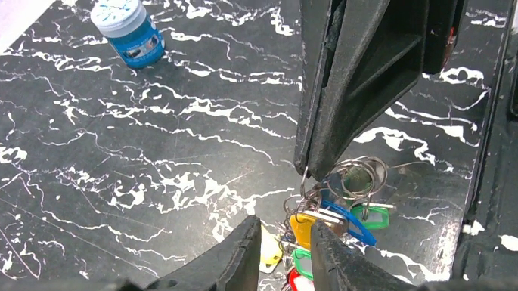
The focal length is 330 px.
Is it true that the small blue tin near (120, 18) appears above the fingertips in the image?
Yes.
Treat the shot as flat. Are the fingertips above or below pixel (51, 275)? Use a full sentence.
The fingertips appear above pixel (51, 275) in the shot.
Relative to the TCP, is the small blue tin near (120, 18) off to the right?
no
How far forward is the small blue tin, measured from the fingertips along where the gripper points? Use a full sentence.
The small blue tin lies ahead of the gripper tips, along the gripper axis, by 32.5 centimetres.
